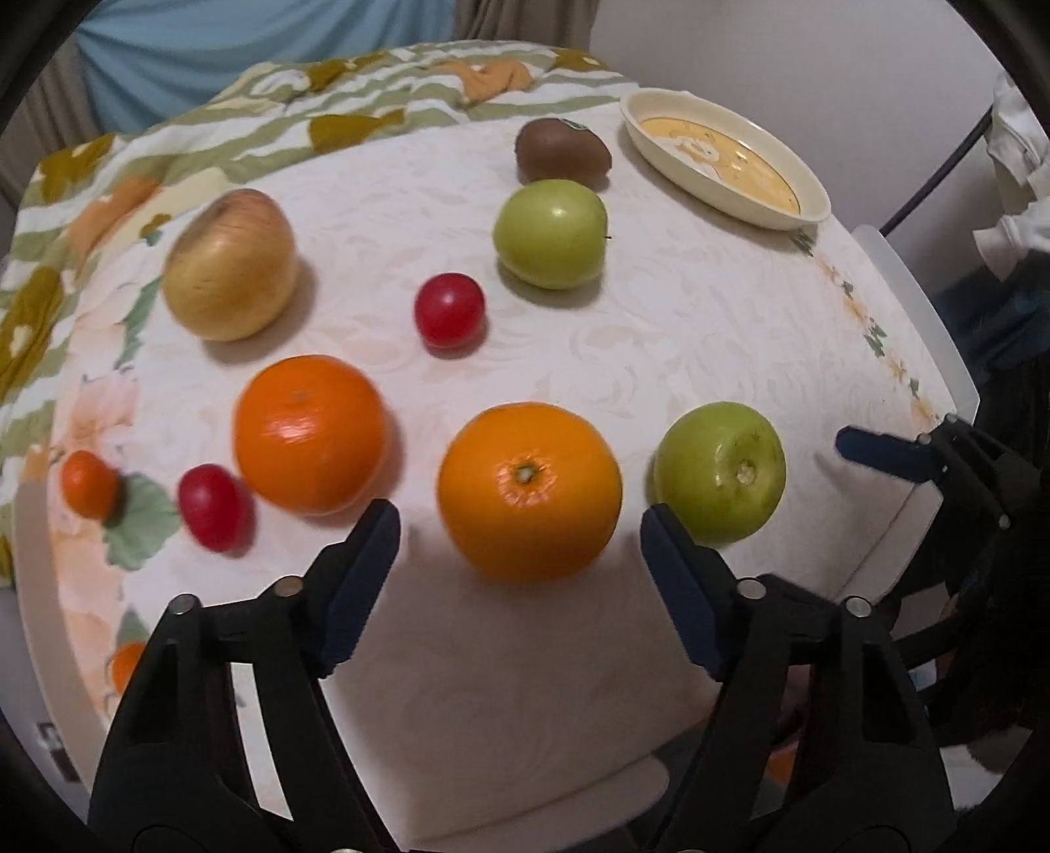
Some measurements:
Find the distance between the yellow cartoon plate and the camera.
291 mm

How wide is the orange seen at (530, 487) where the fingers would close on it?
56 mm

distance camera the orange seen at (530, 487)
109 mm

